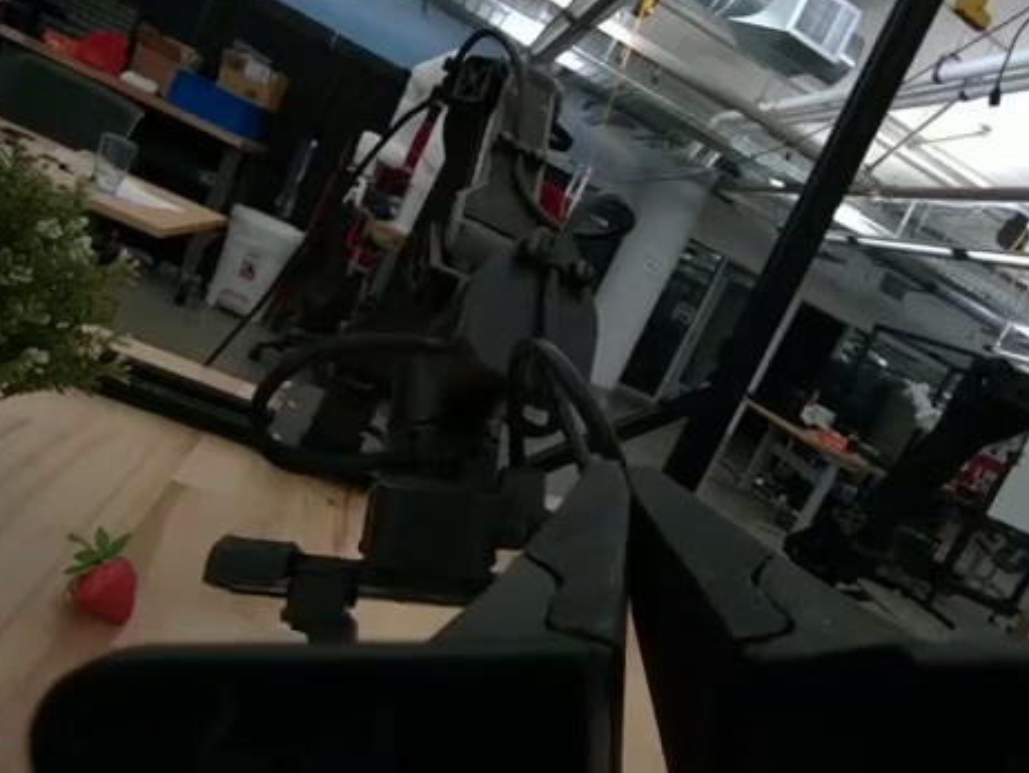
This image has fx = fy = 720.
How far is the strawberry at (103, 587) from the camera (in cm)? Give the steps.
Real size ≈ 4.4 cm
Opposite edges: (95, 543), (110, 619)
Apparent size = √((110 - 95)² + (619 - 543)²) = 77 px
Depth = focal length × real size / apparent size = 720 × 4.4 / 77 = 41.1 cm
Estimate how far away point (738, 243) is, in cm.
546.3
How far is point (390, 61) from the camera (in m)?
4.42
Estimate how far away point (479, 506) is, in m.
0.31
